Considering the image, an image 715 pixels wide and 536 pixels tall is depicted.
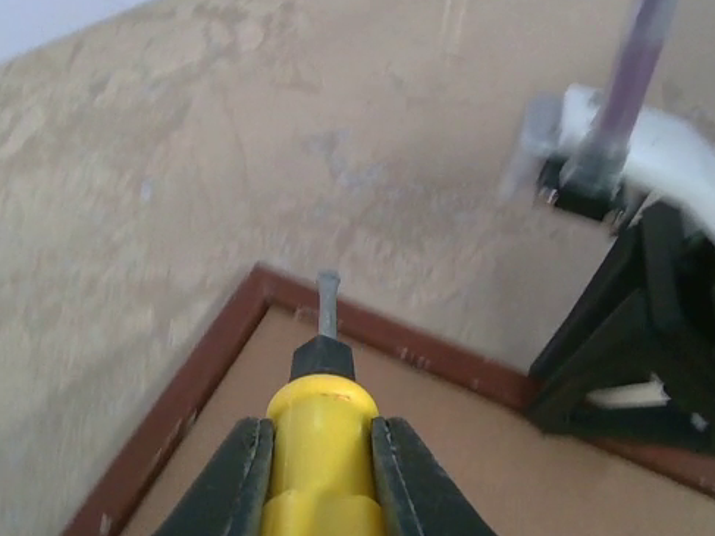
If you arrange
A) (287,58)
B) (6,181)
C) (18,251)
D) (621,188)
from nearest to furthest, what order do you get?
(621,188), (18,251), (6,181), (287,58)

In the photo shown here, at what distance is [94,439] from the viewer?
0.782 feet

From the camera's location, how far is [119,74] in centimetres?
39.2

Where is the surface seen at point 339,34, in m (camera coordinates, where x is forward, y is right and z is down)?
(0.433, -0.014, -0.179)

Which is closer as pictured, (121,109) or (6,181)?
(6,181)

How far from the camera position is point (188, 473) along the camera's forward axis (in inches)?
9.15

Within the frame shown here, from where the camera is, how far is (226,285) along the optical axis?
290mm

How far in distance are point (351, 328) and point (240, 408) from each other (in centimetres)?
6.1

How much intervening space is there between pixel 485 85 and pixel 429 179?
0.10 meters

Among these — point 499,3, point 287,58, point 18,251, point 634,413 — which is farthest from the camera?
point 499,3

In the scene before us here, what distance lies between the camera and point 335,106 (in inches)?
15.00

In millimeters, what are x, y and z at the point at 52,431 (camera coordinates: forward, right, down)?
(239, -132, 70)

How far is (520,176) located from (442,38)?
0.981 ft

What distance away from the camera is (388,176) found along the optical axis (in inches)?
13.48

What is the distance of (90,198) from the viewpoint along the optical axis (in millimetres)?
321

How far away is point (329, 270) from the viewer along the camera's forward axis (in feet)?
0.98

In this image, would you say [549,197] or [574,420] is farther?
[574,420]

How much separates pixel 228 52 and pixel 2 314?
0.24 metres

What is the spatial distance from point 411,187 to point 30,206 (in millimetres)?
221

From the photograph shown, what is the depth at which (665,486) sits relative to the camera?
0.24 m

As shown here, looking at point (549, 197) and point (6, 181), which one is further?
point (6, 181)

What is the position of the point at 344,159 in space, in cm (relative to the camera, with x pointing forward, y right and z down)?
(35.0, -0.8, -6.7)

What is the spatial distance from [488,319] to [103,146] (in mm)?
253
